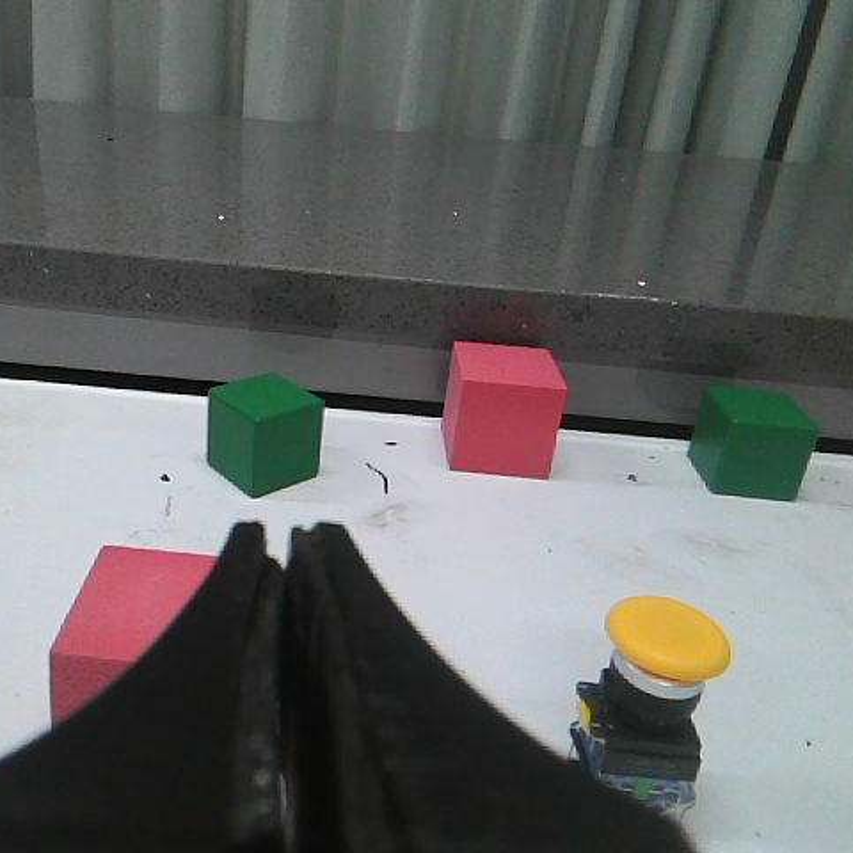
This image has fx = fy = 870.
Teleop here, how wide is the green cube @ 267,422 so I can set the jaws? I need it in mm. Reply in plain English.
A grasp on the green cube @ 267,422 requires a jaw opening of about 64 mm.
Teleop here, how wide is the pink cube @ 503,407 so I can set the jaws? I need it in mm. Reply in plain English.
A grasp on the pink cube @ 503,407 requires a jaw opening of about 70 mm.
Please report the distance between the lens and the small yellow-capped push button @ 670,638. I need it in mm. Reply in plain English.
From the look of it, the small yellow-capped push button @ 670,638 is 288 mm from the camera.
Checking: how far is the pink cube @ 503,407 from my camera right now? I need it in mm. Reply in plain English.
The estimated depth of the pink cube @ 503,407 from the camera is 509 mm.
